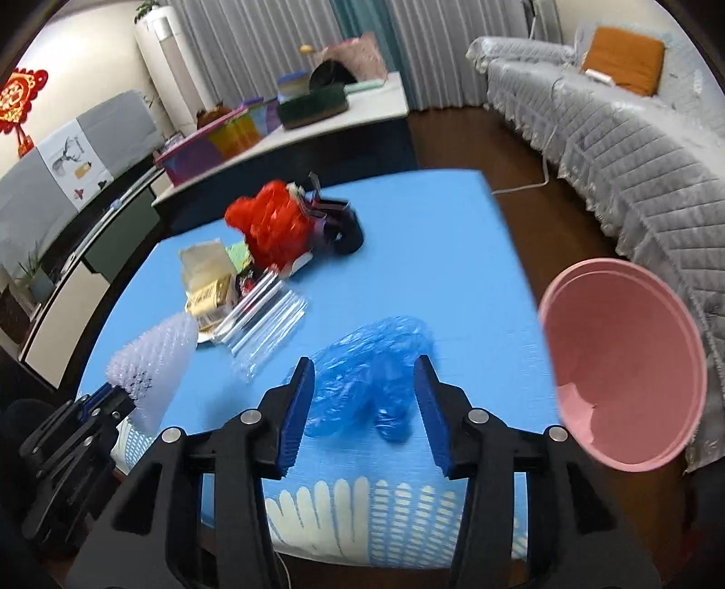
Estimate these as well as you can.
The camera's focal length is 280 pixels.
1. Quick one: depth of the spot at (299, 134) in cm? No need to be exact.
Looks like 40 cm.
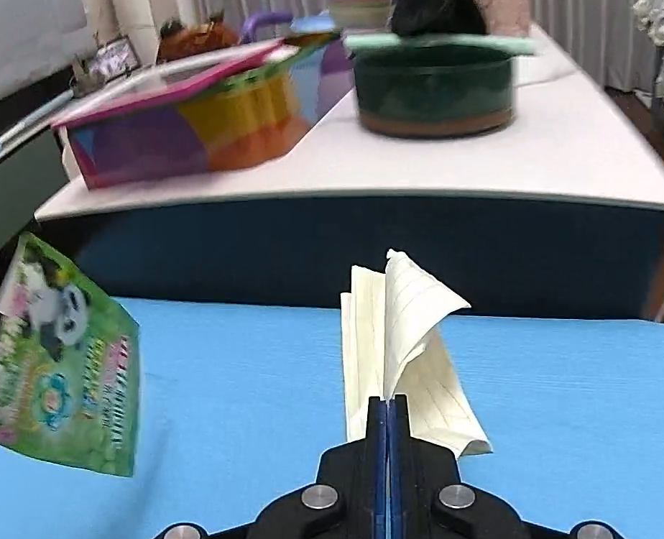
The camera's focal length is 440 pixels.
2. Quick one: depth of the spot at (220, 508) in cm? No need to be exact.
Looks like 23 cm.
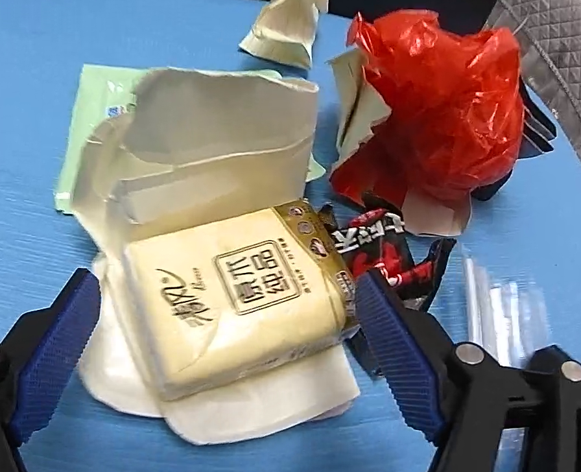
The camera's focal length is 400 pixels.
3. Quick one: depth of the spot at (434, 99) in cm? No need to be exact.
Looks like 14 cm.
